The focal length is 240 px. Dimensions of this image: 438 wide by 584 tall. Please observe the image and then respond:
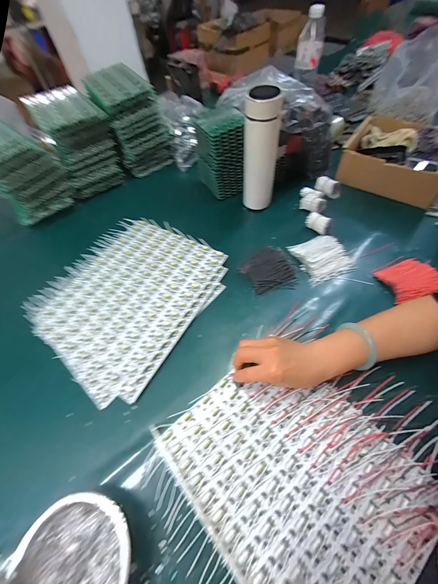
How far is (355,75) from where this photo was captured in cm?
88.3

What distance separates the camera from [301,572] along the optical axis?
265 mm

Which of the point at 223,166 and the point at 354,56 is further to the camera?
the point at 354,56

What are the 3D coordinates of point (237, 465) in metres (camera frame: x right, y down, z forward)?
(0.024, 0.232, 0.321)

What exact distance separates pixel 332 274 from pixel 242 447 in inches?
13.49

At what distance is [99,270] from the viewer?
1.643 ft

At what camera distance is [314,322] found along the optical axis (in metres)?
0.419

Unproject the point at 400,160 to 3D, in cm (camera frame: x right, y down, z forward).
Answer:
(41.9, -30.3, 55.3)

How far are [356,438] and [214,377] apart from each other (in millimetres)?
212

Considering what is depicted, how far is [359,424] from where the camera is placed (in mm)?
331

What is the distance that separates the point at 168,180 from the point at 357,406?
728 millimetres

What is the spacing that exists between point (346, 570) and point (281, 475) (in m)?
0.100

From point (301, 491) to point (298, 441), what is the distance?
0.053m

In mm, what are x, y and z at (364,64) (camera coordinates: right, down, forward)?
(533, -832, 878)

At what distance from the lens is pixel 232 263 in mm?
509

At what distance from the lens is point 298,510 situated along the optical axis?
291 mm

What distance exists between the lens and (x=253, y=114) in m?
0.430

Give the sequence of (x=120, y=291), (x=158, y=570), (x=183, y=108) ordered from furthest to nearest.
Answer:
(x=183, y=108), (x=120, y=291), (x=158, y=570)

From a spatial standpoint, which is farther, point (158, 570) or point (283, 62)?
point (283, 62)

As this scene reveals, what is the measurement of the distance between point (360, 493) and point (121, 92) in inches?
34.33

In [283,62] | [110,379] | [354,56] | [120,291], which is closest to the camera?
[110,379]

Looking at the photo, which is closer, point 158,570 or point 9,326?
point 158,570

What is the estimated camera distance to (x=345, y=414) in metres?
0.343
